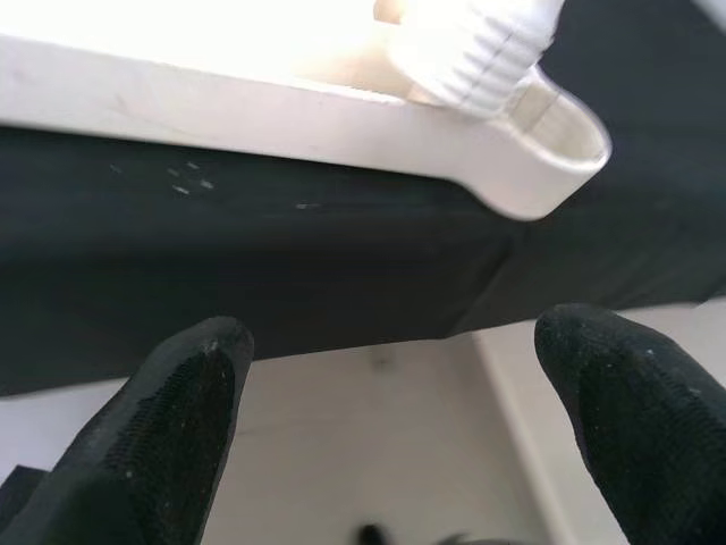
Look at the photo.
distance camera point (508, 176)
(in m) 0.220
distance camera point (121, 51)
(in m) 0.154
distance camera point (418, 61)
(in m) 0.171
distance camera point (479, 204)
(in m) 0.238
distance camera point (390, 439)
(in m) 0.899
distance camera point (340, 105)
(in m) 0.182
